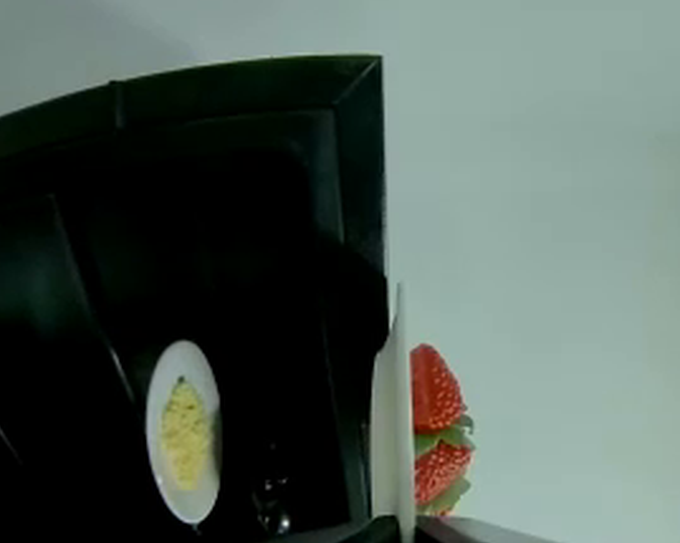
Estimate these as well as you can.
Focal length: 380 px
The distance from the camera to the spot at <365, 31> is 25 inches.
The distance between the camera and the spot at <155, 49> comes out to 24 inches.
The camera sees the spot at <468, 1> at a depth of 22 inches.
